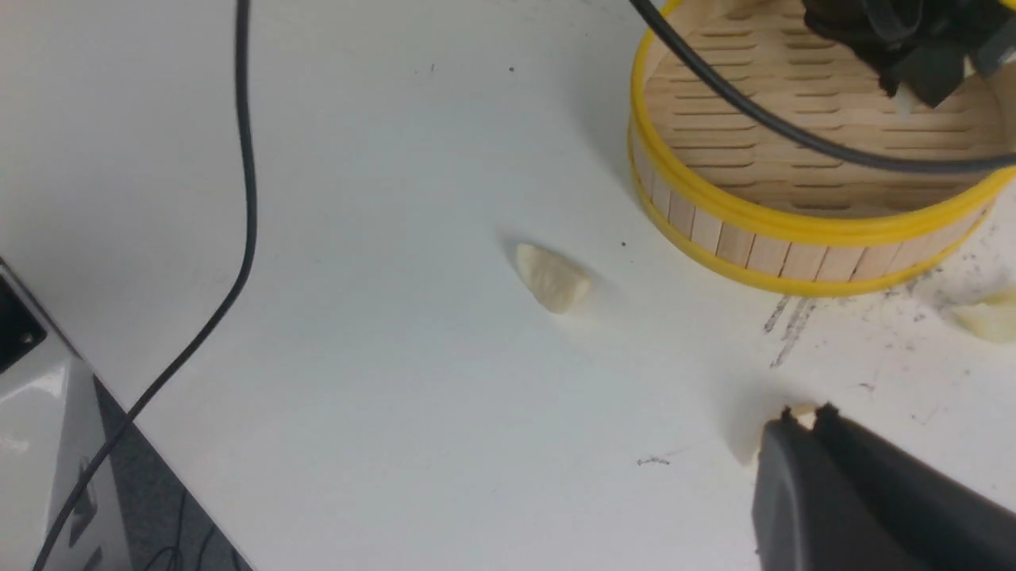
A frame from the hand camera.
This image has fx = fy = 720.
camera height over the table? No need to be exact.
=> It's 381 millimeters up.
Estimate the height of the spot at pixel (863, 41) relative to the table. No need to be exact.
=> It's 136 millimeters up.
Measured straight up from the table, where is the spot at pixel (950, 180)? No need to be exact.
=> Its height is 31 millimeters.
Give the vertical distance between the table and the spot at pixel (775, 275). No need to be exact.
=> It's 18 millimeters up.
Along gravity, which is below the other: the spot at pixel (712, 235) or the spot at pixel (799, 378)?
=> It's the spot at pixel (799, 378).
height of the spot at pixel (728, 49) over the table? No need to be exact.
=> Its height is 36 millimeters.
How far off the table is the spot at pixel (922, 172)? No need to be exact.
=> It's 34 millimeters up.
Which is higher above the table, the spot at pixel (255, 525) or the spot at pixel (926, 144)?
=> The spot at pixel (926, 144) is higher.
